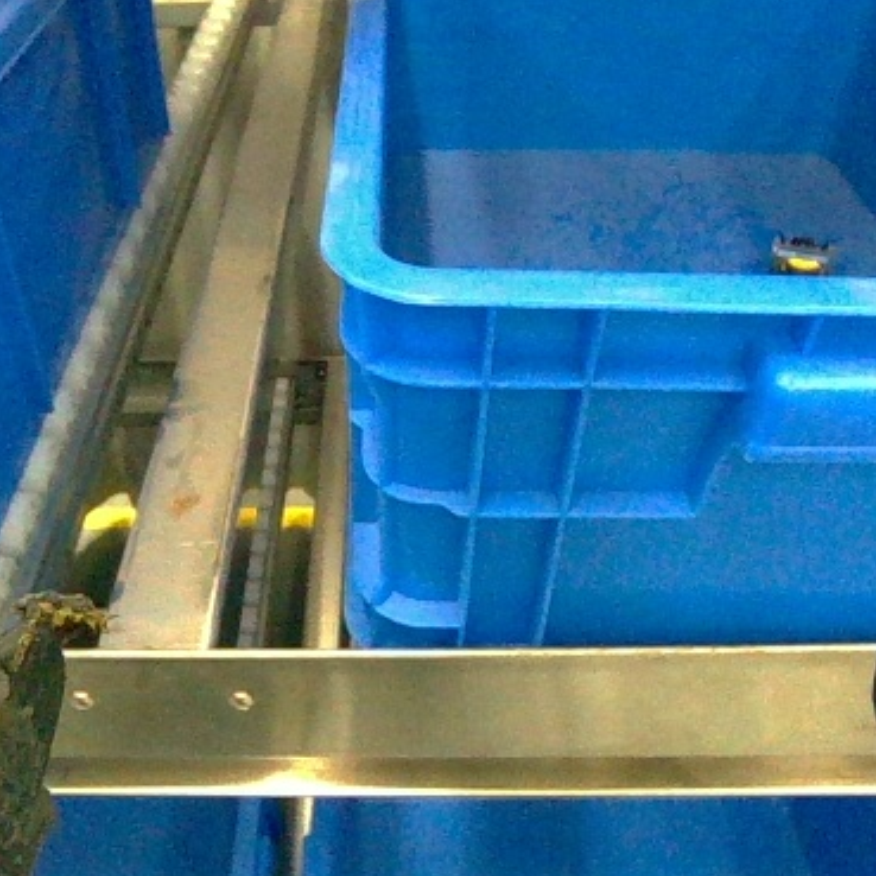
How far ahead, along the approach direction, is the blue bin at (632,433) from the gripper fingers?
(1) 14.8 centimeters
(2) 42.7 centimeters
(3) 25.1 centimeters
Answer: (1)
Based on this wrist cam shot, is the blue bin at (632,433) left of where the TCP is now?
(1) No
(2) Yes
Answer: (1)
